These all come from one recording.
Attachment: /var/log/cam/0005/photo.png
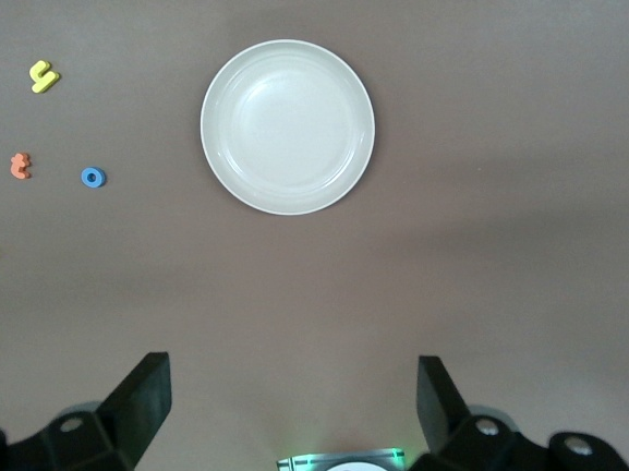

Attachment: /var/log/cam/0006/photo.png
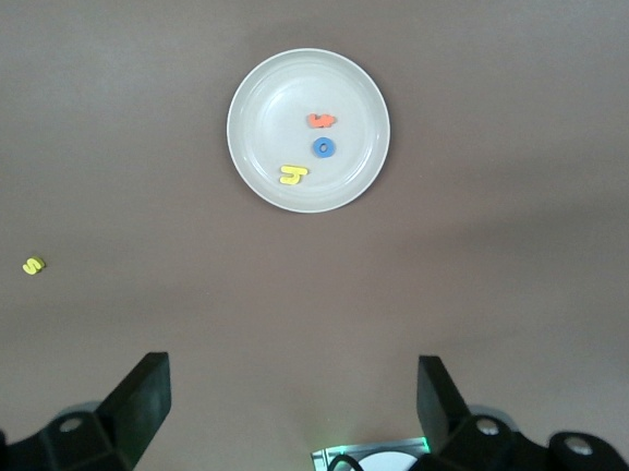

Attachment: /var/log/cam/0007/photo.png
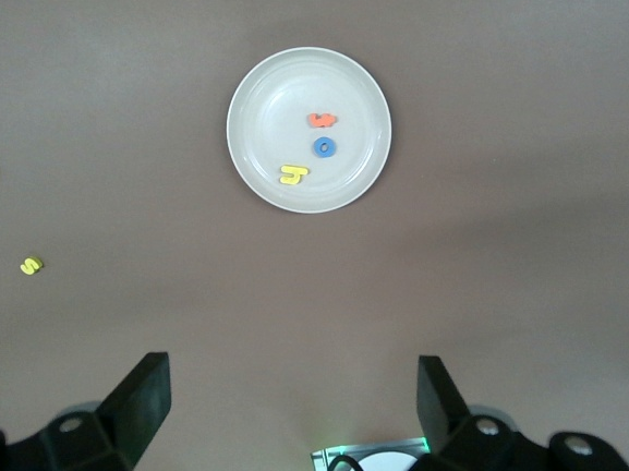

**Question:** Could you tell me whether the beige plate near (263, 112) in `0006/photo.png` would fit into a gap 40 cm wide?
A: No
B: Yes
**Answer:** B

